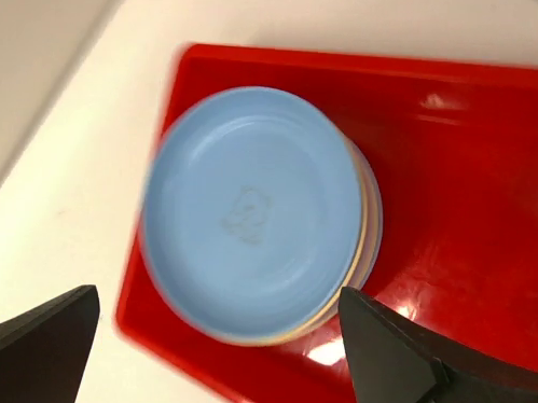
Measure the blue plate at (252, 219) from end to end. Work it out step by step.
Physical size ≈ 20.4 cm
Edges: (218, 337), (287, 93)
Size in pixels = √((287 - 218)² + (337 - 93)²) = 254 px
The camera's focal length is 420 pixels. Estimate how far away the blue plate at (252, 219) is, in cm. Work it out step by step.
Depth = focal length × physical size / size in pixels = 420 × 20.4 / 254 = 33.7 cm
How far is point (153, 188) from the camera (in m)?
0.392
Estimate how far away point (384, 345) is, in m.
0.105
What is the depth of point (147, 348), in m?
0.415
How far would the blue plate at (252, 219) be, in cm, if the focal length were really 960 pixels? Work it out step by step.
Depth = focal length × physical size / size in pixels = 960 × 20.4 / 254 = 77.1 cm
